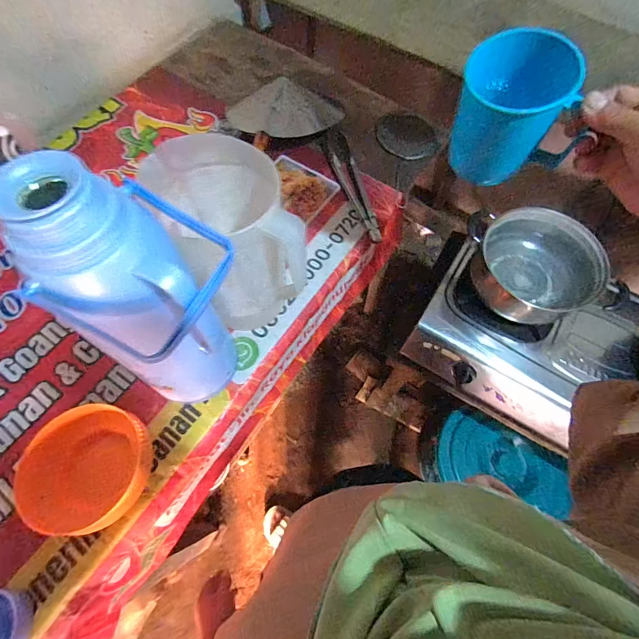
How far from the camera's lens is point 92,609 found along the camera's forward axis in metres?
0.446

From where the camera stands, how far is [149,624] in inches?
41.17

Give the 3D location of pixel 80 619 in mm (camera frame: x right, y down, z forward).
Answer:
(-302, 380, 434)

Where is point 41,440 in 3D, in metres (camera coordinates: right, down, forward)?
(-0.366, 0.159, 0.451)

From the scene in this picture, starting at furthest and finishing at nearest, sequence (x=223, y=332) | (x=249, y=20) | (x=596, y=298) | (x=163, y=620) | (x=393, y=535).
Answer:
(x=163, y=620)
(x=249, y=20)
(x=596, y=298)
(x=223, y=332)
(x=393, y=535)

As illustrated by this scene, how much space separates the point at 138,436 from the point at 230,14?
123.4 centimetres

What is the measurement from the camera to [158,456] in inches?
19.14

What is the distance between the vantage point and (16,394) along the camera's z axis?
0.534 metres

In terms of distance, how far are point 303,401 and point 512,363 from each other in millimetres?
723

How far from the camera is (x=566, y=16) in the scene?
0.891m

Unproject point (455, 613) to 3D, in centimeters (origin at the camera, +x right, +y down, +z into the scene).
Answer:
(6.5, 14.1, 17.0)

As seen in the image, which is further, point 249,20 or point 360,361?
point 360,361

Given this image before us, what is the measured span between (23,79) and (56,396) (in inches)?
26.21

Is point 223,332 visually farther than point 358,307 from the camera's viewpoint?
No

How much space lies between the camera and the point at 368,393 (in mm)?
1292

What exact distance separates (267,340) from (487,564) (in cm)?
43.7

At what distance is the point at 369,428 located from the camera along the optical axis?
1258 mm

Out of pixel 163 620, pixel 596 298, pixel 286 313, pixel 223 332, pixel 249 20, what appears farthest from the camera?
pixel 163 620

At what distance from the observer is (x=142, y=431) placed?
464 mm

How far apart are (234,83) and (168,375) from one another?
0.760m

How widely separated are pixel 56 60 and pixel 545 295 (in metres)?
1.162

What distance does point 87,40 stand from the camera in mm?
773
